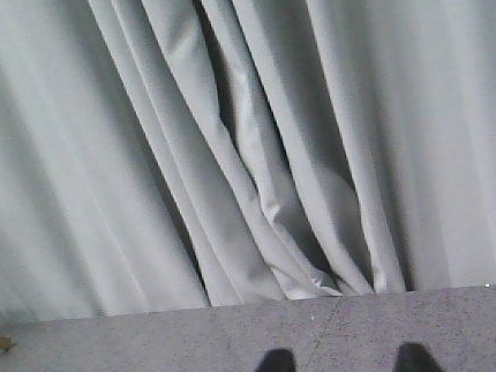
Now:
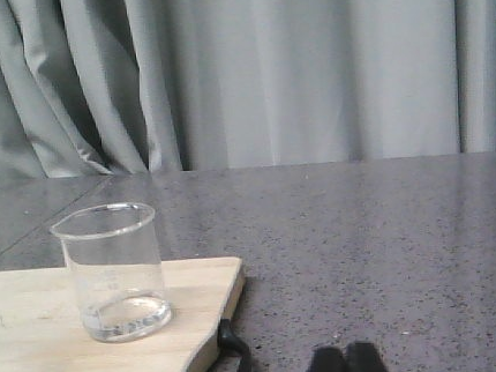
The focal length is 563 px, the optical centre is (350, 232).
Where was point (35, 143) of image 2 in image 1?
[274, 270]
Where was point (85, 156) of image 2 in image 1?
[318, 283]
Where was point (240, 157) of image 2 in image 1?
[462, 270]
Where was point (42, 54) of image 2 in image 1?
[276, 206]
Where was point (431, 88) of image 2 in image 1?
out of view
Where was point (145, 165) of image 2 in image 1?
[371, 288]
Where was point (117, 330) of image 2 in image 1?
out of view
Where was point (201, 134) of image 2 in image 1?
[421, 251]
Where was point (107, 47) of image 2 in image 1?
[331, 191]
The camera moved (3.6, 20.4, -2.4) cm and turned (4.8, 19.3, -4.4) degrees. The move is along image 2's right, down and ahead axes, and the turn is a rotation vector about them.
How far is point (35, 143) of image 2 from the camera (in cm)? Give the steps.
In image 1: (274, 270)
Lens distortion: small
Corrected for the turn = (274, 270) rotated by (-4.8, -19.3, 4.4) degrees = (56, 311)
Shift in y = 311 - 143 = 168 px
Pixels from centre = 311 - 232 = 79 px
Depth = (focal length × move down - pixels from centre × move ahead) / shift = (563 × 20.4 - 79 × (-2.4)) / 168 = (11485.2 - (-189.6)) / 168 = 11674.8 / 168 = 69.5 cm
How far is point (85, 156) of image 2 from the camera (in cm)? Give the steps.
In image 1: (318, 283)
Lens distortion: small
Corrected for the turn = (318, 283) rotated by (-4.8, -19.3, 4.4) degrees = (108, 327)
Shift in y = 327 - 156 = 171 px
Pixels from centre = 327 - 232 = 95 px
Depth = (focal length × move down - pixels from centre × move ahead) / shift = (563 × 20.4 - 95 × (-2.4)) / 171 = (11485.2 - (-228)) / 171 = 11713.2 / 171 = 68.5 cm
